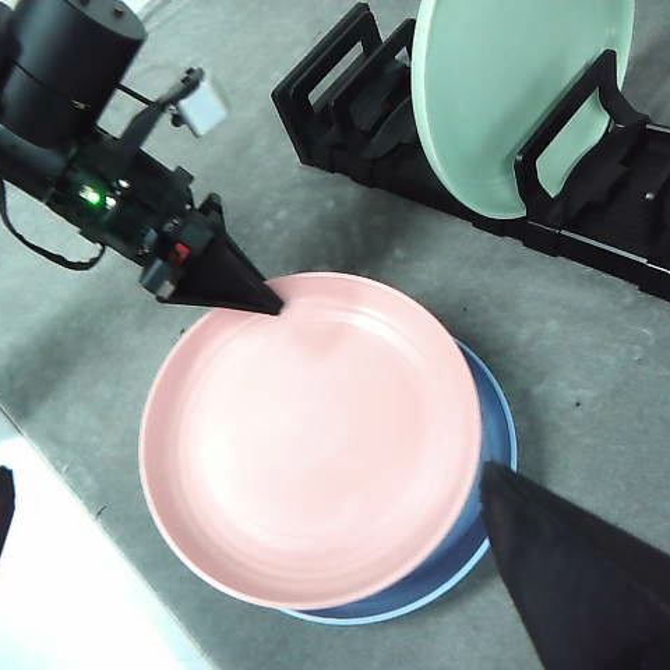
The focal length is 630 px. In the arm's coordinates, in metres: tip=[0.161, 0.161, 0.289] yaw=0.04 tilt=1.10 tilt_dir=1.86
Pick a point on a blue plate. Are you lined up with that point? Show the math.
Blue plate: at (494, 418)
Where the gripper would land if it went straight down: below the image
Gap right in the image ~ 0.044 m
Gap up in the image ~ 0.138 m
Image right, in the arm's axes = (cos(yaw), sin(yaw)) = (cos(0.04), sin(0.04)) = (0.999, 0.040)
Image up, in the arm's axes = (-sin(yaw), cos(yaw)) = (-0.040, 0.999)
Move = gap right * image right + gap up * image up = 0.044 * (0.999, 0.040) + 0.138 * (-0.040, 0.999) = (0.038, 0.140) m
New position = tip + move = (0.161, 0.161) + (0.038, 0.140) = (0.199, 0.301) m
Distance to move = sqrt(0.038**2 + 0.140**2) = 0.145 m
Lined up (within 0.02 m)? 0.145 >= 0.02, so no
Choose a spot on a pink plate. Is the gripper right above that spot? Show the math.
Pink plate: at (313, 433)
Where the gripper would land if it went straight down: below the image
Gap right in the image ~ -0.059 m
Gap up in the image ~ 0.138 m
Image right, in the arm's axes = (cos(yaw), sin(yaw)) = (cos(0.04), sin(0.04)) = (0.999, 0.040)
Image up, in the arm's axes = (-sin(yaw), cos(yaw)) = (-0.040, 0.999)
Move = gap right * image right + gap up * image up = -0.059 * (0.999, 0.040) + 0.138 * (-0.040, 0.999) = (-0.064, 0.136) m
New position = tip + move = (0.161, 0.161) + (-0.064, 0.136) = (0.097, 0.297) m
Distance to move = sqrt((-0.064)**2 + 0.136**2) = 0.150 m
Lined up (within 0.02 m)? 0.150 >= 0.02, so no
